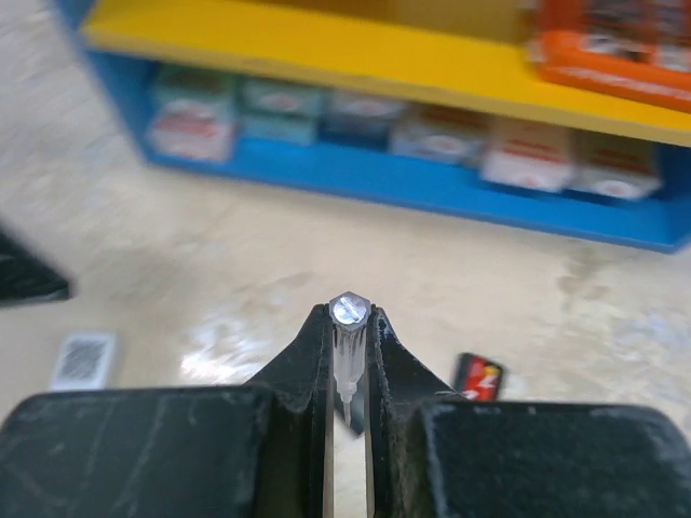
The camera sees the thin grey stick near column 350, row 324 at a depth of 13.3 centimeters.
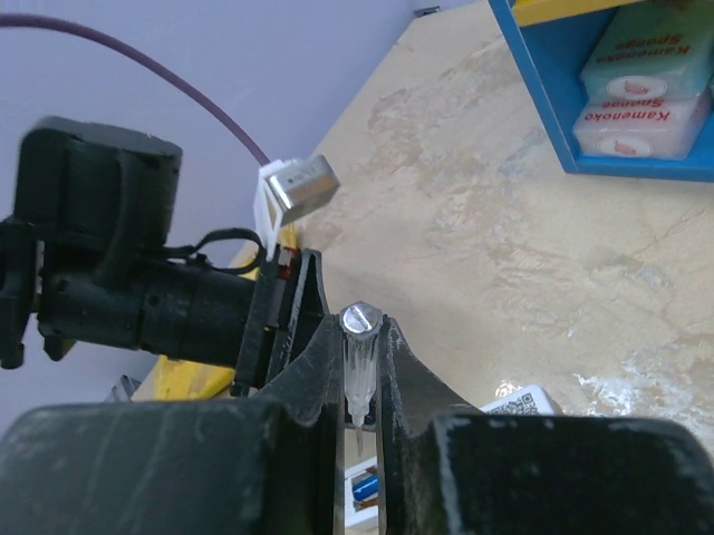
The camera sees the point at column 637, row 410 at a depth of 23.0 centimeters.
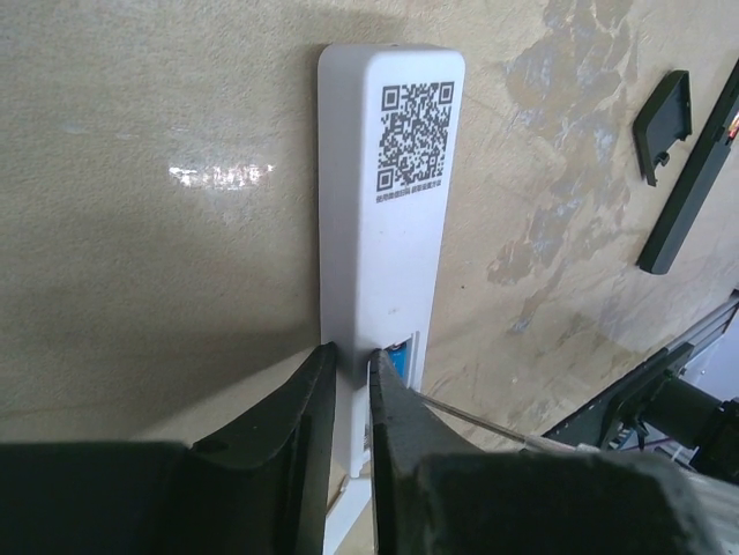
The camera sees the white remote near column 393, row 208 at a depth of 12.0 centimeters.
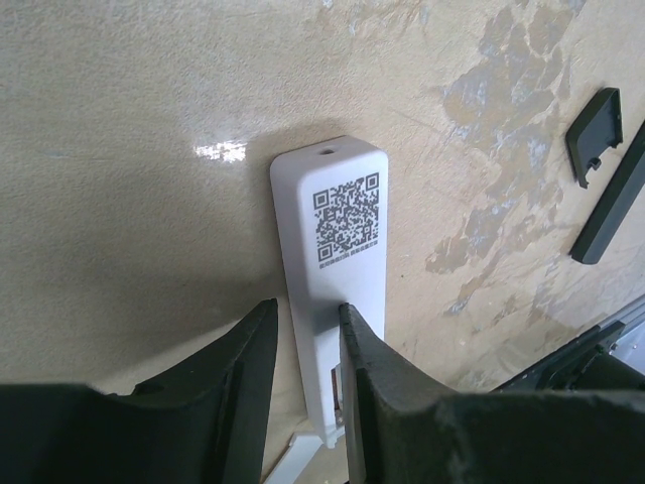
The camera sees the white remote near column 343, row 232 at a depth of 12.8 centimeters.
